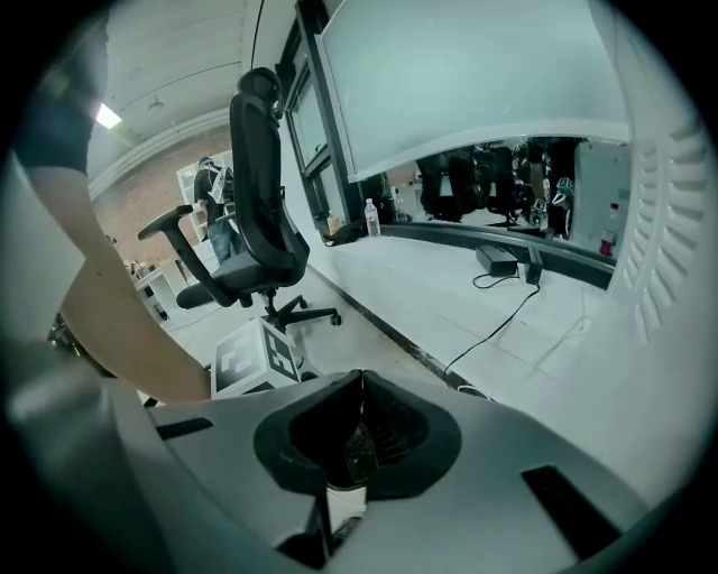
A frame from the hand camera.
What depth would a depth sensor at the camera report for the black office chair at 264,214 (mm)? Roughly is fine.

approx. 519 mm

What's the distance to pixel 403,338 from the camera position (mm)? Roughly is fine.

approx. 688 mm

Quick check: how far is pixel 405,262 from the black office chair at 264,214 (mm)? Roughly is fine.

approx. 527 mm

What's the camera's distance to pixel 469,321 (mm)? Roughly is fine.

approx. 365 mm

